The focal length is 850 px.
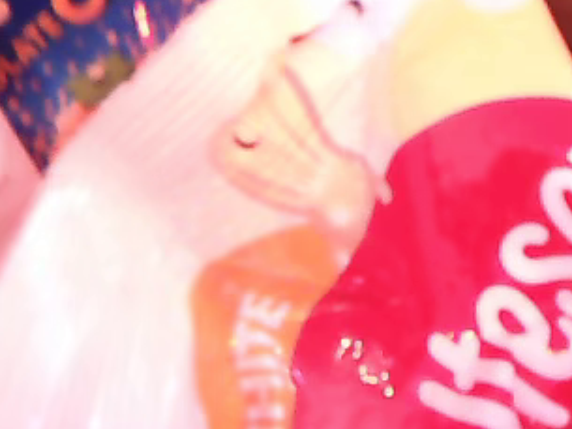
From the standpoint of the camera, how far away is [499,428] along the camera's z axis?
11.3 cm

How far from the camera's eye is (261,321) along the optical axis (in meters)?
0.11

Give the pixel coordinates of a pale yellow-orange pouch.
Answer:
(349,68)

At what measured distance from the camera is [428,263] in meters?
0.12

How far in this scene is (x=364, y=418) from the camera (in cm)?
11.5

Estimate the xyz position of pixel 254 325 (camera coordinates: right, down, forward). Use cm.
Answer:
(-0.4, 1.4, 11.0)

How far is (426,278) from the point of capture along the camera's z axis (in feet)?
0.39

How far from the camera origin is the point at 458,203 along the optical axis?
0.396ft

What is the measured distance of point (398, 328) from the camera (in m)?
0.12

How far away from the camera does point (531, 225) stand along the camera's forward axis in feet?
0.39

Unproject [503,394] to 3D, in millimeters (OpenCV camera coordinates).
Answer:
(30, 25, 115)

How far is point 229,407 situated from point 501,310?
0.04 meters
